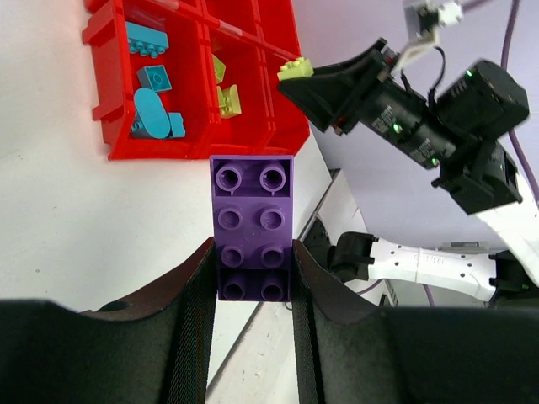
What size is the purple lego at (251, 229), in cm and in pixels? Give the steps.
Actual size ~ 6.0 cm
Edge pixels: (251, 156), (251, 300)
Size in the image = 300 - 156 = 144 px
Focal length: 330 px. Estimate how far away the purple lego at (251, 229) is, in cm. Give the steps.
Depth = focal length * actual size / size in the image = 330 * 6.0 / 144 = 13.8 cm
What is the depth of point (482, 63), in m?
0.30
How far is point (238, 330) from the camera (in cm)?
52.7
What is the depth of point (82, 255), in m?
0.35
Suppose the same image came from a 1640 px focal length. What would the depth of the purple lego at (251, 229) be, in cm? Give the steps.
Depth = focal length * actual size / size in the image = 1640 * 6.0 / 144 = 68.3 cm
